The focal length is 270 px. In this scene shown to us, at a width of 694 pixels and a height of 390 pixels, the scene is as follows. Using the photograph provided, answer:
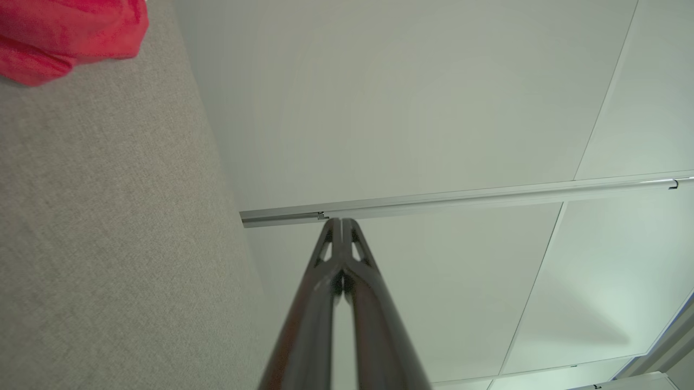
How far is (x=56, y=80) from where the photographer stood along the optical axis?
151 millimetres

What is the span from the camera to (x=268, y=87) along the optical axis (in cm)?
61.0

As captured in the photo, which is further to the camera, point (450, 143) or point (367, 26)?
point (450, 143)

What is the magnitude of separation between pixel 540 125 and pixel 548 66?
148mm

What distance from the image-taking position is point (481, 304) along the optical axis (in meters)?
1.03

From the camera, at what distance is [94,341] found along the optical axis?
0.512ft

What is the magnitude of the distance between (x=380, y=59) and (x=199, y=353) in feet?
2.06

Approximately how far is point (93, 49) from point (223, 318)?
0.943 feet

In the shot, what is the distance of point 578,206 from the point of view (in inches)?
33.21

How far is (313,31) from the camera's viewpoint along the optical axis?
56.3 cm

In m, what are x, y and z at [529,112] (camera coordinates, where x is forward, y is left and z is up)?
(0.682, -0.472, 0.244)

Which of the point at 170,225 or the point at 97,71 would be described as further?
the point at 170,225

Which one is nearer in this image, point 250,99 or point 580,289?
point 250,99

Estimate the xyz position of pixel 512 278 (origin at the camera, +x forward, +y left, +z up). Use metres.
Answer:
(0.979, -0.612, -0.267)

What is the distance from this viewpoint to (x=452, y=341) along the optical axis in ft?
3.72

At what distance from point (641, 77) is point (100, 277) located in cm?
111.3

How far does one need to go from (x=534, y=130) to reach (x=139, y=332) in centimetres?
88.8

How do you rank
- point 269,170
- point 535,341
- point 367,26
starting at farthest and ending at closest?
1. point 535,341
2. point 269,170
3. point 367,26

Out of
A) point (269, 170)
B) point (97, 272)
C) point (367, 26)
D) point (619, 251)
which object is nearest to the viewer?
point (97, 272)

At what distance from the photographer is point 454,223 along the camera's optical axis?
33.41 inches

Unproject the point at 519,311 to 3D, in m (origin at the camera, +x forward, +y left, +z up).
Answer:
(1.073, -0.701, -0.431)

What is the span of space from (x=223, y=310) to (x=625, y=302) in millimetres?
1625

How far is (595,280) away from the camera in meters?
1.03
